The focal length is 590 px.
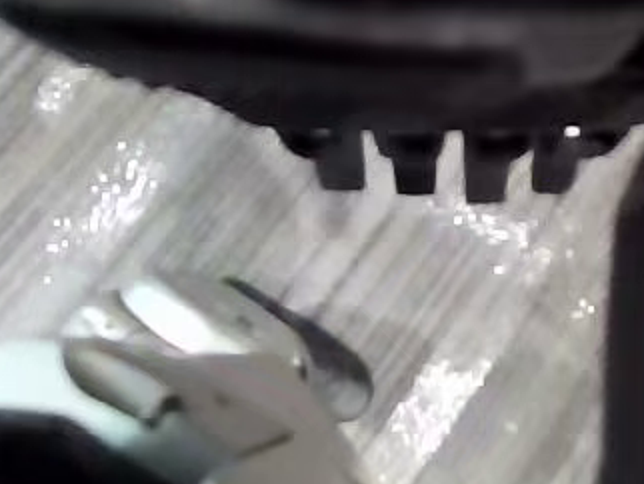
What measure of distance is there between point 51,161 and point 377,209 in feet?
1.055

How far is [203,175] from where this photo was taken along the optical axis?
0.649m

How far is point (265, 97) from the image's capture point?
6.5cm

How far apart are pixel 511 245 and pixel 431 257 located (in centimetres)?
8.7

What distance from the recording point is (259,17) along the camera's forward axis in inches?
2.11

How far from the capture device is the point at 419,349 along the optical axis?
62.0 centimetres

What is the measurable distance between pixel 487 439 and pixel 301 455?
1.734 ft

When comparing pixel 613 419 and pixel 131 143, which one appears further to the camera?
pixel 131 143

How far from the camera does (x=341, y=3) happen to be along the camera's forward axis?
0.164 feet

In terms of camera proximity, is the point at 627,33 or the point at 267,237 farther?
the point at 267,237

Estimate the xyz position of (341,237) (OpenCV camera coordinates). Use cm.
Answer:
(2.2, -0.4, 63.4)

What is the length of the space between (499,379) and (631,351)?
1.931ft

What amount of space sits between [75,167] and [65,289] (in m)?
0.120

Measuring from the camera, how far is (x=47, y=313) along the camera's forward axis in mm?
662

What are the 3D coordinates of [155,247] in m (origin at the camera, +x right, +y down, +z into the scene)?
(-0.160, 0.006, 0.652)

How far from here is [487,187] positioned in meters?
0.111

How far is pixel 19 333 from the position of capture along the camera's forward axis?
2.179 ft

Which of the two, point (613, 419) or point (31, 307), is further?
point (31, 307)

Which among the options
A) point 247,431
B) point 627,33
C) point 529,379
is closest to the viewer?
point 627,33

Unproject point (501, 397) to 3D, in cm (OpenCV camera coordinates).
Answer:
(18.7, 16.4, 61.0)

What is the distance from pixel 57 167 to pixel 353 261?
0.303 meters

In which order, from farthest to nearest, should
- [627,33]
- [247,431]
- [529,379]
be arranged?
1. [529,379]
2. [247,431]
3. [627,33]

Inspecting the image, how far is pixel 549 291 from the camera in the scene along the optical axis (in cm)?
60.8
